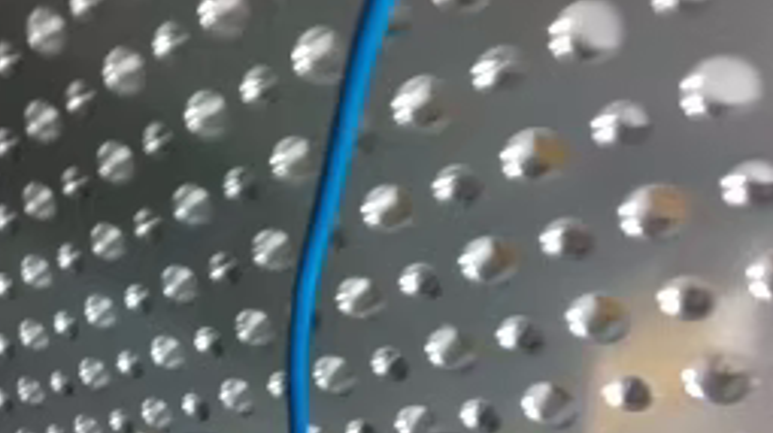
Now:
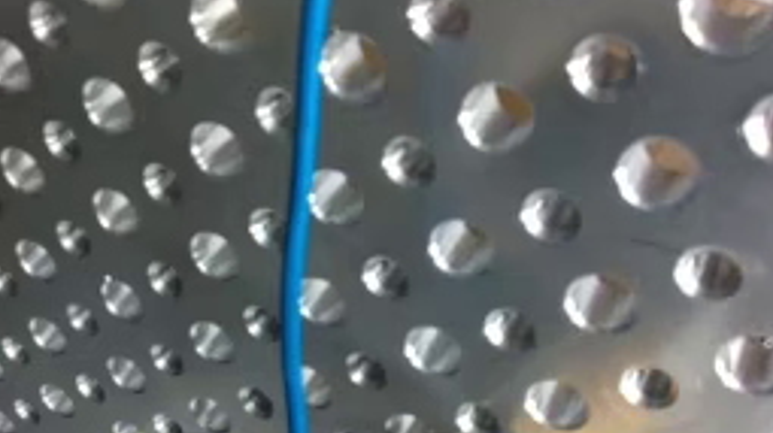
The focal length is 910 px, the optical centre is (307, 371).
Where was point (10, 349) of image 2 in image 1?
[57, 381]
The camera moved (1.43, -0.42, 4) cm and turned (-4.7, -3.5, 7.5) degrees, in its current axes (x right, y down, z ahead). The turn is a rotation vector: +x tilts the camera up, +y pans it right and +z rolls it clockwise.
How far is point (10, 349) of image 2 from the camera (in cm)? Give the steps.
In image 1: (57, 381)
Lens distortion: small
Corrected for the turn = (57, 381) rotated by (4.7, 3.5, -7.5) degrees = (114, 335)
Parallax in x = 114 − 10 = 104 px
Pixels from centre = 114 − 307 = -193 px
Depth = (focal length × move right − pixels from centre × move ahead) / parallax = (910 × 1.43 − (-193) × 4) / 104 = (1301.3 − (-772)) / 104 = 2073.3 / 104 = 19.9 cm
